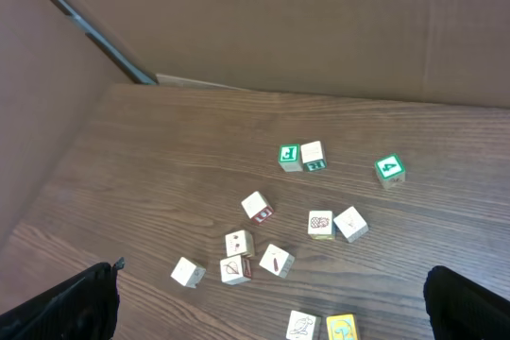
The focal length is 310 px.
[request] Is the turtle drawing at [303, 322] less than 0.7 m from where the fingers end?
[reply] yes
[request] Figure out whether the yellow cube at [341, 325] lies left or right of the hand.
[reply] right
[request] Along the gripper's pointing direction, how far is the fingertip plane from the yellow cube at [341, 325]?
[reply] 15.8 cm
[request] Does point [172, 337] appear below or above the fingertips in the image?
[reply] below
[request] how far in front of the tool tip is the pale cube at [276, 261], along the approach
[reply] 23.2 cm
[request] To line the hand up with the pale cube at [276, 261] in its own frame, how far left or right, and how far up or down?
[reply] left: 0.5 cm / down: 19.6 cm
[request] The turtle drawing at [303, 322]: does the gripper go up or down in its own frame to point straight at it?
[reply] down
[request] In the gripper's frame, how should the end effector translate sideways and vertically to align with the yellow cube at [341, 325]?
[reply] right: 6.7 cm / down: 21.9 cm
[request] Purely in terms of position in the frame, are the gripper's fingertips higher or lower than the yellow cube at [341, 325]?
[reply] higher
